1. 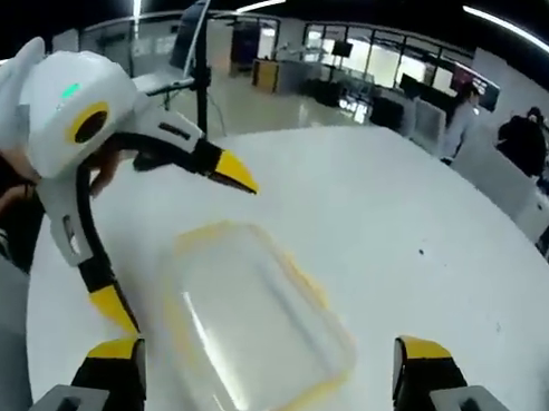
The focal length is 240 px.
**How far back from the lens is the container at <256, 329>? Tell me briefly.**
It's about 8.5 inches away.

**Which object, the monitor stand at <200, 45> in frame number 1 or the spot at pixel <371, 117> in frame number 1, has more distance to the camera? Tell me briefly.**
The spot at pixel <371, 117> in frame number 1 is further.

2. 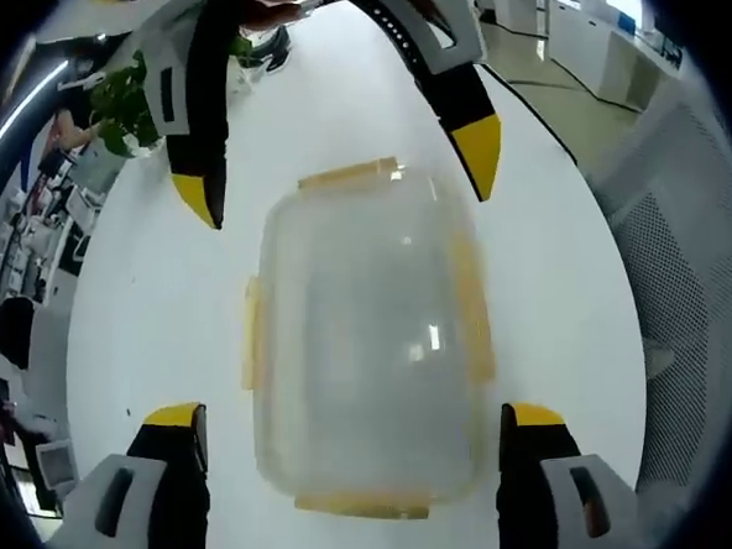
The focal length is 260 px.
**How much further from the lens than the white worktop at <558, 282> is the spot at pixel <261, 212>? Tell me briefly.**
It's 3.9 inches farther away.

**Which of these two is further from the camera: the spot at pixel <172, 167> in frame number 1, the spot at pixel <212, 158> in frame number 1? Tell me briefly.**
The spot at pixel <172, 167> in frame number 1 is further away.

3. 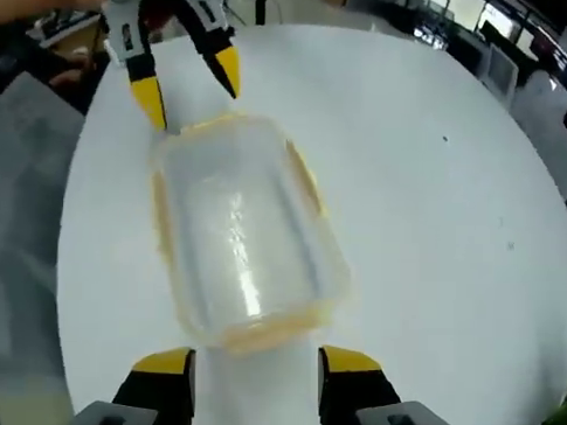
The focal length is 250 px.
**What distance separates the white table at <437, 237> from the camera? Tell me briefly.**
Estimated at 10.0 inches.

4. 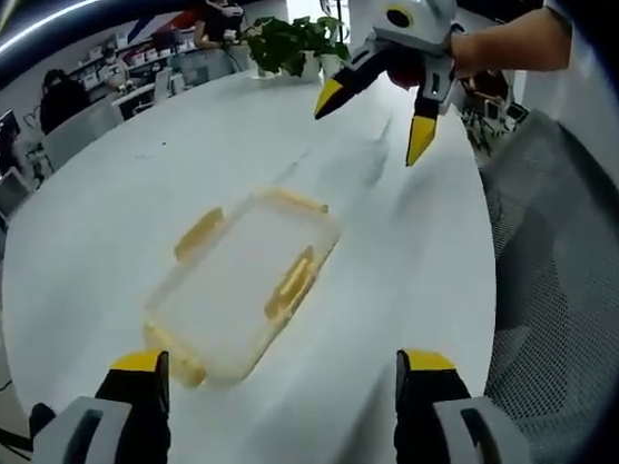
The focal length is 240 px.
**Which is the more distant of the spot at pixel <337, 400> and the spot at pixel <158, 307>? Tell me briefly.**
I think the spot at pixel <158, 307>.

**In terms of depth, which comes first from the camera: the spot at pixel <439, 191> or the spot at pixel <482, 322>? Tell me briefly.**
The spot at pixel <482, 322>, by the look of it.

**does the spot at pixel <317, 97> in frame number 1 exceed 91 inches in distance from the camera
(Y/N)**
Y.

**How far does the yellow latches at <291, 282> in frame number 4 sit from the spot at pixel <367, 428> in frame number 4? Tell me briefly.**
Approximately 4.5 inches.

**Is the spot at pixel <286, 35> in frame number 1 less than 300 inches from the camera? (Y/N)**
Y.

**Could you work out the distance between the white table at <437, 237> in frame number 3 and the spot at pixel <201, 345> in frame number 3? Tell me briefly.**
Looks like 10.9 inches.

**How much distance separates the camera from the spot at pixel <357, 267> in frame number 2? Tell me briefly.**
Looks like 8.1 inches.

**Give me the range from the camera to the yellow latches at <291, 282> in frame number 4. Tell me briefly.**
The depth is 5.9 inches.

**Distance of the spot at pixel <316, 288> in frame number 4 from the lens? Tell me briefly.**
Approximately 7.2 inches.

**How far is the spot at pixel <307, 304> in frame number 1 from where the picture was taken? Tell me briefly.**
It's 9.7 inches away.

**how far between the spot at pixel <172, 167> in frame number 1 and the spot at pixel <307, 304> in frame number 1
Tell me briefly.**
Looks like 14.5 inches.

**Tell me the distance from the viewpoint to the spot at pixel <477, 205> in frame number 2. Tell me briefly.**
Estimated at 7.9 inches.

